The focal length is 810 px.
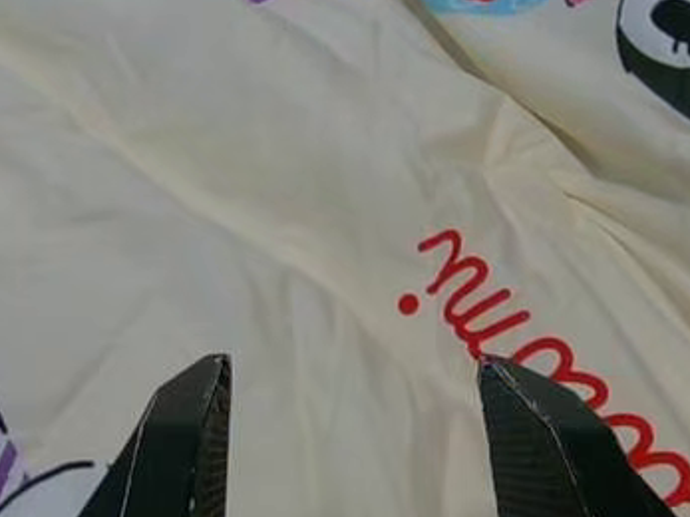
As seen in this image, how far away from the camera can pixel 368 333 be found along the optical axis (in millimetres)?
258

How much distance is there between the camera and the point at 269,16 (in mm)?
357

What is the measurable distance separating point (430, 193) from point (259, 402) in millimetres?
104

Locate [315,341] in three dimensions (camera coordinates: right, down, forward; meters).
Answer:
(-0.009, 0.026, 0.250)

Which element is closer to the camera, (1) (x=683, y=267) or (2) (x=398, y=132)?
(1) (x=683, y=267)

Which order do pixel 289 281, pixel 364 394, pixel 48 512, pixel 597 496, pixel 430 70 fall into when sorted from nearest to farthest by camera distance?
pixel 597 496, pixel 48 512, pixel 364 394, pixel 289 281, pixel 430 70

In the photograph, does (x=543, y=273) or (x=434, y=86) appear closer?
(x=543, y=273)

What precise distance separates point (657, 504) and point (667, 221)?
0.22 m

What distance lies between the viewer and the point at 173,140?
303mm

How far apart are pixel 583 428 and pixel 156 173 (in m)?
0.23

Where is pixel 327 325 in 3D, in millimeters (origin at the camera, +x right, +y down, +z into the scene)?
(-5, 21, 255)

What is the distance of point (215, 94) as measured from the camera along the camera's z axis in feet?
1.05

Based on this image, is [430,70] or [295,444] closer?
[295,444]

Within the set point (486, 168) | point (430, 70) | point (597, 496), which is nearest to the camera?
point (597, 496)

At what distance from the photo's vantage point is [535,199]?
0.31m

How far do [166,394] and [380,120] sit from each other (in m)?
0.23

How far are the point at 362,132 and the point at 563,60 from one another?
0.08 meters

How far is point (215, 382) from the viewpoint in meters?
0.10

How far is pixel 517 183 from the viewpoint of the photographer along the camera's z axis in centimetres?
31.2

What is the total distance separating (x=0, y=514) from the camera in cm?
20.2

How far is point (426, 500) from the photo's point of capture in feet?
0.70

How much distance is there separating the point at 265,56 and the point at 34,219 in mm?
123

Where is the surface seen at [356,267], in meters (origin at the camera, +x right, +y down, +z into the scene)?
(0.004, 0.004, 0.275)
